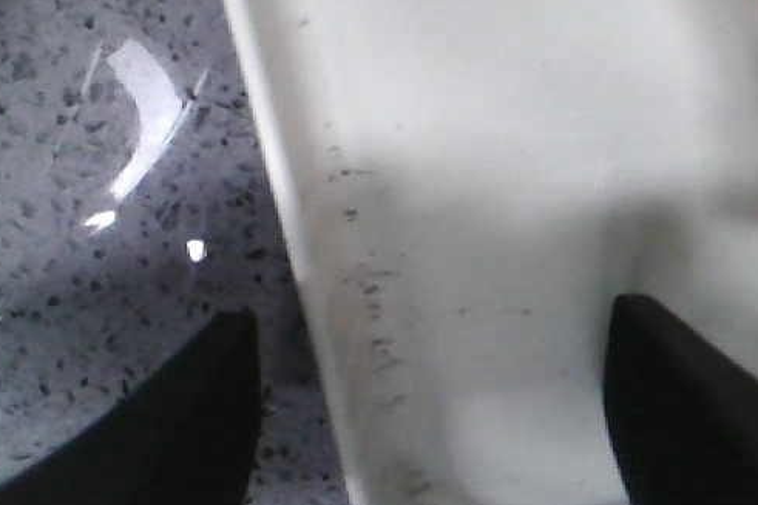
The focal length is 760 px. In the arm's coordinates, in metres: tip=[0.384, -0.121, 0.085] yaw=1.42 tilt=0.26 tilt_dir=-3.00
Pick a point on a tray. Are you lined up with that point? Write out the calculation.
Tray: at (462, 102)
Where the gripper would land: (433, 327)
Gap right in the picture: about 0.004 m
Gap up in the picture: about 0.038 m
Picture right, in the arm's axes = (cos(yaw), sin(yaw)) = (cos(1.42), sin(1.42)) = (0.150, 0.989)
Picture up, in the arm's axes = (-sin(yaw), cos(yaw)) = (-0.989, 0.150)
Move = gap right * picture right + gap up * picture up = 0.004 * (0.150, 0.989) + 0.038 * (-0.989, 0.150) = (-0.037, 0.010) m
Goal = tip + move = (0.384, -0.121) + (-0.037, 0.010) = (0.347, -0.111) m
Distance to move = sqrt((-0.037)^2 + 0.010^2) = 0.038 m
Lined up (within 0.02 m)? 0.038 >= 0.02, so no
